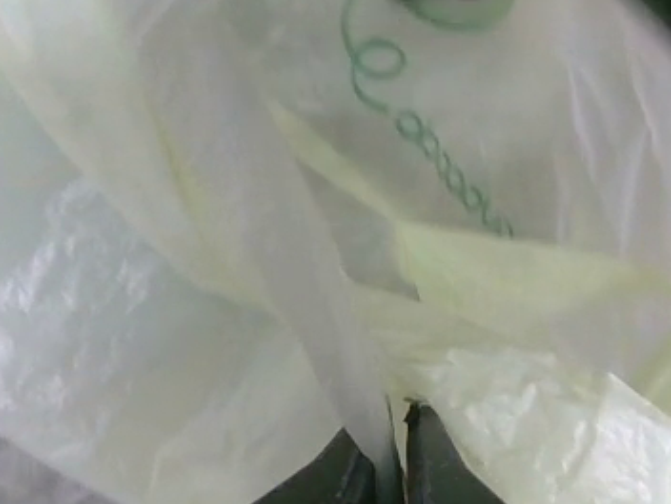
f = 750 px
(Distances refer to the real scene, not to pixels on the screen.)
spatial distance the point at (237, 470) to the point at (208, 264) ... 54 mm
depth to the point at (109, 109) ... 199 mm
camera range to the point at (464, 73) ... 212 mm
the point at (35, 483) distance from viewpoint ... 221 mm
